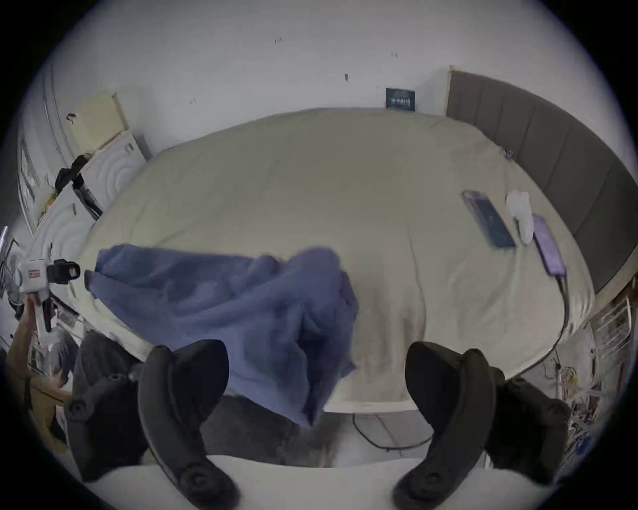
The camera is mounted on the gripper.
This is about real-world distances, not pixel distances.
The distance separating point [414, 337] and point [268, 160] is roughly 48.4 cm.
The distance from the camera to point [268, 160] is 43.6 cm.
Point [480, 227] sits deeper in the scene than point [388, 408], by 10.4 cm.
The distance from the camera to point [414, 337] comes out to 18.2 cm.
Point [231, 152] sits 53.4 cm from the camera.
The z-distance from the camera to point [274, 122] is 74.1 cm.
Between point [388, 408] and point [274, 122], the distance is 103.4 cm.
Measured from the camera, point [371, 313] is 20.5 cm away.
